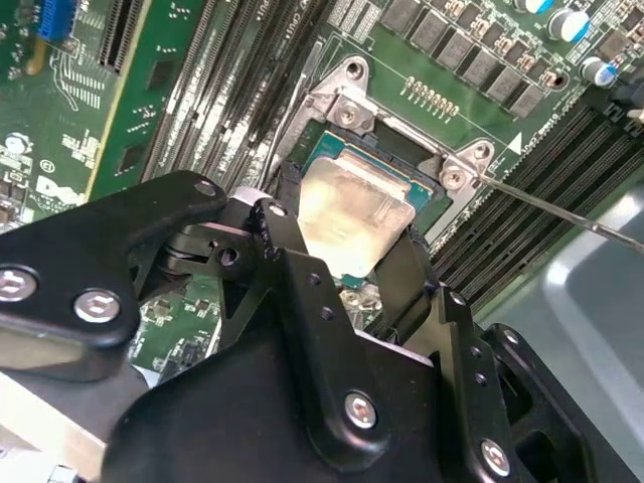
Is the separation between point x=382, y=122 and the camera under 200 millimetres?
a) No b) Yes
b) Yes
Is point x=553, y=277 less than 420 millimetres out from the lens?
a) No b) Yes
b) Yes
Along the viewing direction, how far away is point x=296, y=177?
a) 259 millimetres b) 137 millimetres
b) 137 millimetres
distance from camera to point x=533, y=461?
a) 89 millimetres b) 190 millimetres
a) 89 millimetres
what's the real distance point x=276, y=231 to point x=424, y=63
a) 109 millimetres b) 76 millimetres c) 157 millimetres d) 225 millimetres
b) 76 millimetres
